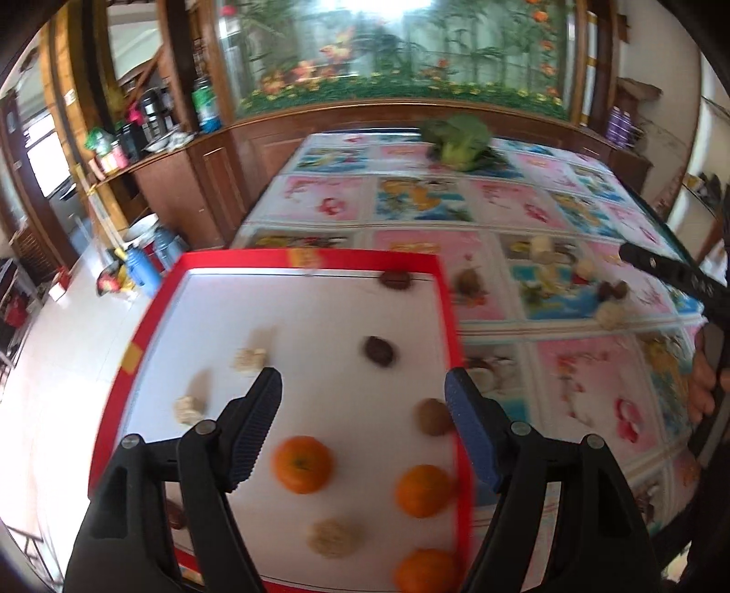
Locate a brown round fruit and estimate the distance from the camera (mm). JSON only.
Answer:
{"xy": [431, 416], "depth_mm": 157}

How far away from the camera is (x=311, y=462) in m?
0.128

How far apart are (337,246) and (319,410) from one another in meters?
0.182

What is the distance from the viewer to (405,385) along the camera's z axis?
18.8 cm

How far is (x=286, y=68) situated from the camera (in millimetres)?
920

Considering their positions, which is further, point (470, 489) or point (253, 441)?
point (470, 489)

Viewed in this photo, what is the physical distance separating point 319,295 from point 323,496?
16.3cm

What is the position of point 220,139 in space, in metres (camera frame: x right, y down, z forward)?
(-0.691, -0.789, 1.080)

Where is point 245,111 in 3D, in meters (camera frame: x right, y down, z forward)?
(-0.571, -0.928, 1.064)

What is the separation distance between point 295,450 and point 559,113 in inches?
67.33

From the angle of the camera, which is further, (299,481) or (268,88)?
(268,88)

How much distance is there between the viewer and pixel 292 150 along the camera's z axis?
3.925 ft

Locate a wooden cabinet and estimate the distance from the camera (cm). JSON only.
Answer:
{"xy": [183, 183], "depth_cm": 112.5}

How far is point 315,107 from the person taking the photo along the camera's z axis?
1.027 m

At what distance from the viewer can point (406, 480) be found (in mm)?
128

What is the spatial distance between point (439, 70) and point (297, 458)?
1.459 metres

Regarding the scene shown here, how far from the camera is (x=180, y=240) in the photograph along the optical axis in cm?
133.7

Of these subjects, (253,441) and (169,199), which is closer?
(253,441)

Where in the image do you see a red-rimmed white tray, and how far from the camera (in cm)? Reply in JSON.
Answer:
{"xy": [447, 315], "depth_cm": 20.8}

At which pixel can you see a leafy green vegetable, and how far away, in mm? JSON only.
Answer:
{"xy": [459, 139], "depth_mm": 382}

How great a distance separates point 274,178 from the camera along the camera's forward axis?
1.372ft
